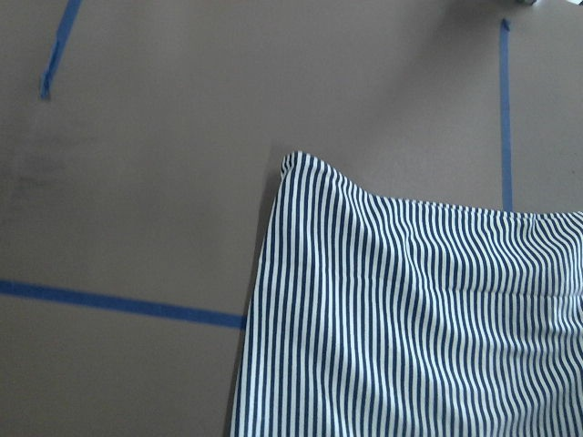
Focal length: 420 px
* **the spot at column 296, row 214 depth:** 0.328 meters
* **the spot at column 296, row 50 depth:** 0.375 meters
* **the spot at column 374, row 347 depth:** 0.315 meters
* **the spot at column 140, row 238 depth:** 0.304 meters
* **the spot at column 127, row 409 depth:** 0.274 meters
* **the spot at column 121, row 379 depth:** 0.278 meters
